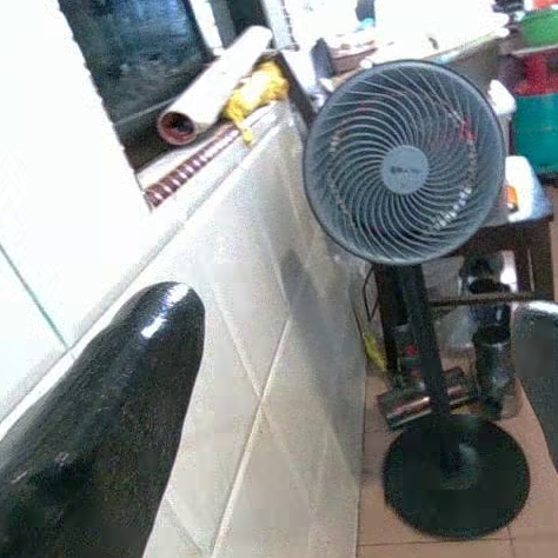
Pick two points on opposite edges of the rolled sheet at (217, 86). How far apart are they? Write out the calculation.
True size ≈ 4.6 cm
Endpoints: (203, 72), (229, 98)
Size in pixels = √((229 − 203)² + (98 − 72)²) = 37 px
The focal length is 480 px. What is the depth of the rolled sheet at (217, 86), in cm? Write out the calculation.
Distance = focal length × true size ÷ size in pixels = 480 × 4.6 ÷ 37 = 59.7 cm
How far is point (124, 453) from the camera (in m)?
0.07
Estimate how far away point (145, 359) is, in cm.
7.2
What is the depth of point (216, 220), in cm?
53.0
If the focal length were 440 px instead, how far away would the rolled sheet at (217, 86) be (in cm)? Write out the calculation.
Distance = focal length × true size ÷ size in pixels = 440 × 4.6 ÷ 37 = 54.7 cm
